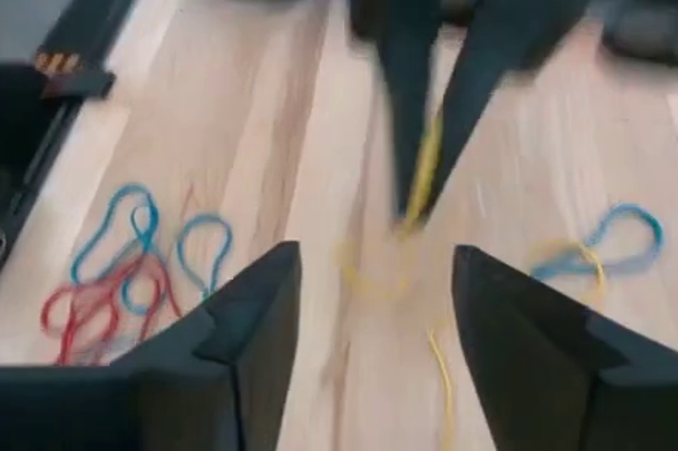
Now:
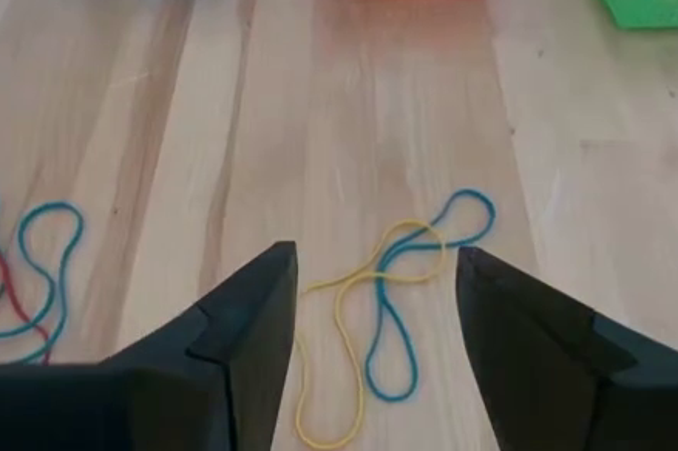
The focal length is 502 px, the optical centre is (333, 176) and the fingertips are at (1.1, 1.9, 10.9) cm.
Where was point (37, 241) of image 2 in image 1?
[192, 251]
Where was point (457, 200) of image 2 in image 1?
[614, 215]
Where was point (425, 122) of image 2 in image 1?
[574, 131]
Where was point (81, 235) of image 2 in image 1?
[229, 246]
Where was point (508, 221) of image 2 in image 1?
out of view
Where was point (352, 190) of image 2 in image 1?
[493, 203]
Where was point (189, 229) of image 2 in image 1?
[327, 242]
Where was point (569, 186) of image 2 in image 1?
out of view
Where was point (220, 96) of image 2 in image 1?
[354, 114]
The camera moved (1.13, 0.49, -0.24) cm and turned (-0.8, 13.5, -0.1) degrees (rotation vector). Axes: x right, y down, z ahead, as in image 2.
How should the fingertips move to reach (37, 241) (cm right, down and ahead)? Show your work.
Match in image 1: (192, 251)
Lens distortion: small, but the parallax is too slight for a reliable depth
Depth by eye ≈ 28.4 cm
Right of the camera ≈ -16.9 cm
Down from the camera ≈ 3.7 cm
Offset = (right, down, depth) − fingertips = (-16.9, 3.7, 28.4) − (1.1, 1.9, 10.9) = (-18.0, 1.8, 17.5) cm
If I closed now, would that point be between the fingertips? no
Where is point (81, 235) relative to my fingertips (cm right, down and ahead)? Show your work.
Match in image 1: (229, 246)
Lens distortion: small, but the parallax is too slight for a reliable depth
Depth by eye ≈ 28.7 cm
Right of the camera ≈ -14.6 cm
Down from the camera ≈ 3.4 cm
Offset = (right, down, depth) − fingertips = (-14.6, 3.4, 28.7) − (1.1, 1.9, 10.9) = (-15.7, 1.5, 17.8) cm
If I closed now, would that point be between the fingertips? no
